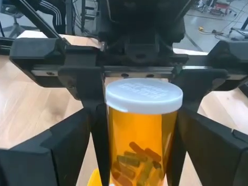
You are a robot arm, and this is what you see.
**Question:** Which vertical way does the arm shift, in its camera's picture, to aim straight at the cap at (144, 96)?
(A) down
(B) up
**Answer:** (B)

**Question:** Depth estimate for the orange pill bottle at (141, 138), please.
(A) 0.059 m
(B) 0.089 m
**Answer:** (B)

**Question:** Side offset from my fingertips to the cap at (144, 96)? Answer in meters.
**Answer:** Right 0.003 m

